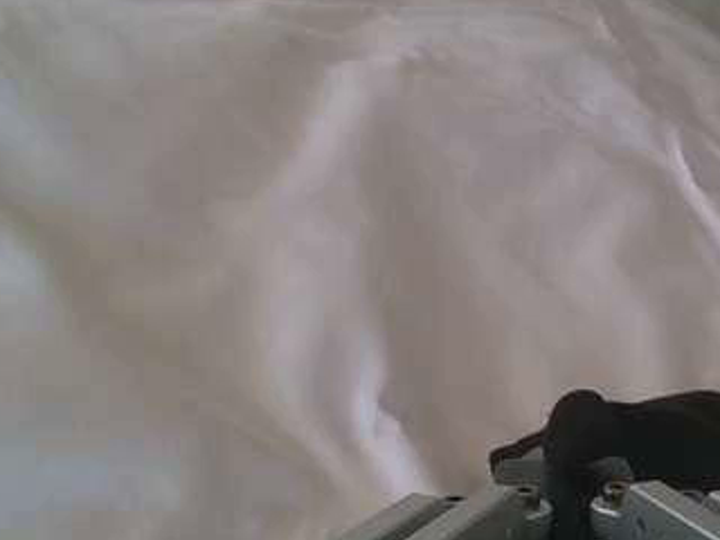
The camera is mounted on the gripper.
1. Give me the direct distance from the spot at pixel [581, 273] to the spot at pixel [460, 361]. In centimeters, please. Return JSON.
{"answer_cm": 10}
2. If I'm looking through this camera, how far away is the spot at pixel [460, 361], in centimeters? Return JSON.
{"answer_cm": 28}
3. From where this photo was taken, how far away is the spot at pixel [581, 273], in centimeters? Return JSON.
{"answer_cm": 36}
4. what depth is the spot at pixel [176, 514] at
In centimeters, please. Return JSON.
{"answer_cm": 19}
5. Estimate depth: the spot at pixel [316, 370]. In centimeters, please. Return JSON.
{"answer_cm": 24}
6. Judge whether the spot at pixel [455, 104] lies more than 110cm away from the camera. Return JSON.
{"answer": false}
